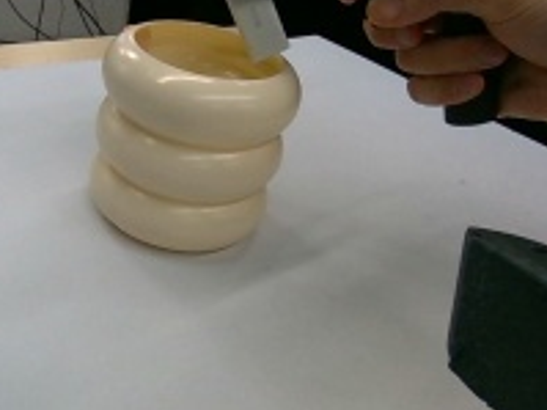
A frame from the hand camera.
Report the point-to-point distance between pixel column 265, row 152 and pixel column 507, row 185.
A) 54 mm
B) 157 mm
C) 270 mm
D) 92 mm

C)

Report the point-to-point distance between pixel column 289, row 331 and pixel column 59, row 257.
A) 76 mm
B) 122 mm

B)

Report the point-to-point distance between pixel column 512, row 193 and pixel column 149, row 218.
A) 196 mm
B) 309 mm

B)

Let me know the depth of pixel column 149, row 218.
A) 449 mm
B) 305 mm

B)

Which is nearer to the camera, would you say: pixel column 507, row 185 or pixel column 289, row 331?
A) pixel column 507, row 185
B) pixel column 289, row 331

B)

Would you say pixel column 438, row 119 lies more than 270 mm from where the camera is?
A) Yes
B) No

A)

